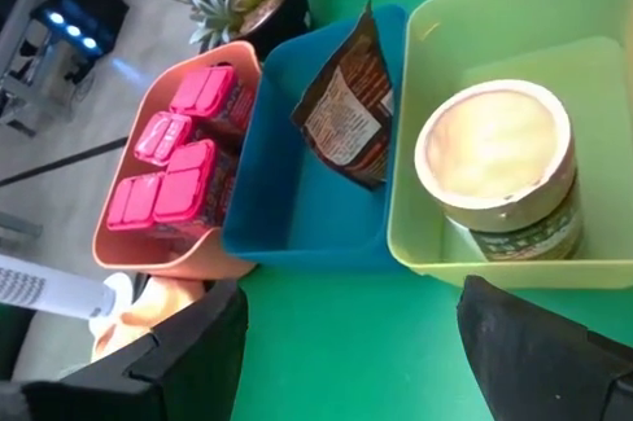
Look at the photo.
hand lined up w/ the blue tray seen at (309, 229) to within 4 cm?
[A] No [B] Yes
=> A
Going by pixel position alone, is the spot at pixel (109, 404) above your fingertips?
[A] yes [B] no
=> B
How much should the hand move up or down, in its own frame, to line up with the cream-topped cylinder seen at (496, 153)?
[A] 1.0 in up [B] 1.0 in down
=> A
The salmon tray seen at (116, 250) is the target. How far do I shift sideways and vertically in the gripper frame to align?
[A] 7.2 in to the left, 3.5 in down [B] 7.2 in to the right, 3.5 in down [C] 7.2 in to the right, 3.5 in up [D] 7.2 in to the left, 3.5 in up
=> A
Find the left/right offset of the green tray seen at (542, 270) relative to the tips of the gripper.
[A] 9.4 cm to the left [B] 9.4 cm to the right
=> B
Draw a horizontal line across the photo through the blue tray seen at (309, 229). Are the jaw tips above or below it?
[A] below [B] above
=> A
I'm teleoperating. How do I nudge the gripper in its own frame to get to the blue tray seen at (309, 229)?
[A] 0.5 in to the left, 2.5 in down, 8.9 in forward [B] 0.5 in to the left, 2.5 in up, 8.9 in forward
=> A
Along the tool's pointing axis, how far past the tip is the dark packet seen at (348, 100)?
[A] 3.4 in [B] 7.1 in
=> B
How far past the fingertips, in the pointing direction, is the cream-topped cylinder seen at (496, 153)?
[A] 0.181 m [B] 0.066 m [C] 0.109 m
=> B
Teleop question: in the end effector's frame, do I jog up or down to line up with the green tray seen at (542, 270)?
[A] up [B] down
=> B
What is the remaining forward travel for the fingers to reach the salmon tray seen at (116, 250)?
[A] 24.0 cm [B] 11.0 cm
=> A
